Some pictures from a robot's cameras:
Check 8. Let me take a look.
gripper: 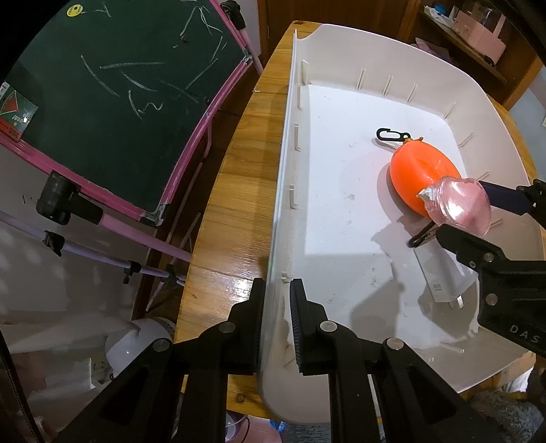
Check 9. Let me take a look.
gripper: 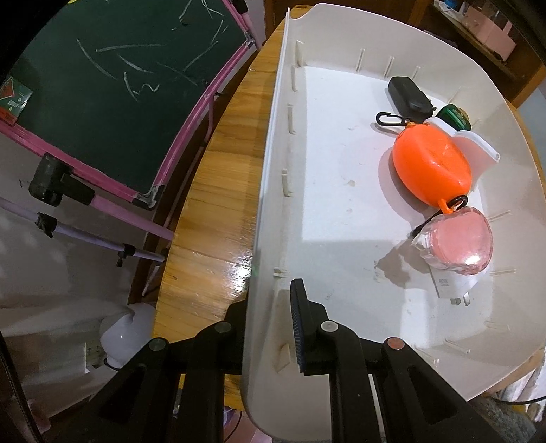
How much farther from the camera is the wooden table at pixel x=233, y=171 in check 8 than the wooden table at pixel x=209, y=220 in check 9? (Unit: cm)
3.3 centimetres

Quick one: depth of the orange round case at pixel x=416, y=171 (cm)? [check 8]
roughly 13.9 centimetres

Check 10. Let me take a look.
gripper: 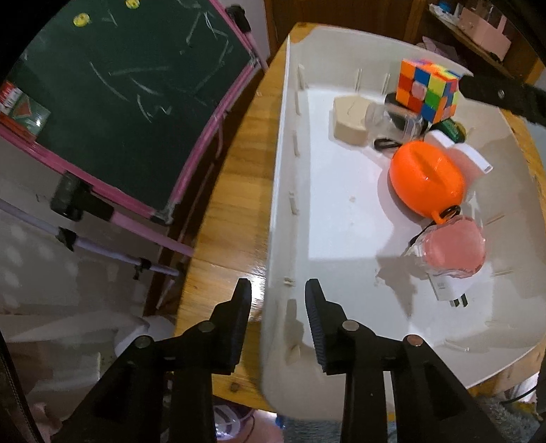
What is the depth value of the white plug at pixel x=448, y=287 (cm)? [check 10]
roughly 12.5 centimetres

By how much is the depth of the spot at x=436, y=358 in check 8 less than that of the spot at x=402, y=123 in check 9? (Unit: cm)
4.4 centimetres

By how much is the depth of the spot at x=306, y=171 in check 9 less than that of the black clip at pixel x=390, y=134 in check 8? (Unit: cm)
2.7 centimetres

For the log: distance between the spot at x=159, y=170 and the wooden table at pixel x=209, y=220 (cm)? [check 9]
roughly 23.7 centimetres

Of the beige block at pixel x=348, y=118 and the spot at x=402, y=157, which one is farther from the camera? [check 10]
the beige block at pixel x=348, y=118

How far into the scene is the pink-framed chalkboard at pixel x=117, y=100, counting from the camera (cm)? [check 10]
roughly 23.2 centimetres

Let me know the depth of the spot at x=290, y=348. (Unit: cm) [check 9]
roughly 12.7 centimetres

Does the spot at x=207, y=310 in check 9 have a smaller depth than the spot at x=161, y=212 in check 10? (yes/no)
yes

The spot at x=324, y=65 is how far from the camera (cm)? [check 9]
roughly 20.4 centimetres

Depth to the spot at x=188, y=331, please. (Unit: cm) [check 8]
roughly 15.3 centimetres

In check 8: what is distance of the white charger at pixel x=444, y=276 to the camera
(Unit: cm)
roughly 12.9 centimetres

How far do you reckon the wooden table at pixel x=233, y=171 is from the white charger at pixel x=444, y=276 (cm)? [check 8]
roughly 20.8 centimetres

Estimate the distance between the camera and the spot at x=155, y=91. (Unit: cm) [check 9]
roughly 27.6 centimetres

